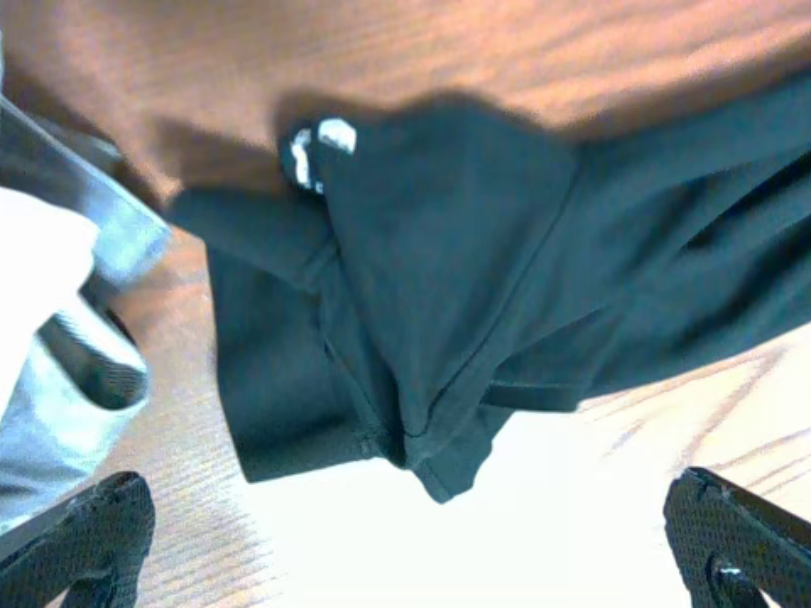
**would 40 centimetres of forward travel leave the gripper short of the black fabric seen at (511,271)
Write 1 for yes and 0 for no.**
0

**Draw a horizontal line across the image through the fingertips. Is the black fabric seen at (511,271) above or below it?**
Above.

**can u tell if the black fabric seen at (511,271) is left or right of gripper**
Right.

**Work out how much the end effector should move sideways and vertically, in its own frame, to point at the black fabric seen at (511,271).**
5.5 centimetres right / 4.5 centimetres down.

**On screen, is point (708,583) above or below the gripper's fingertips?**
Below.

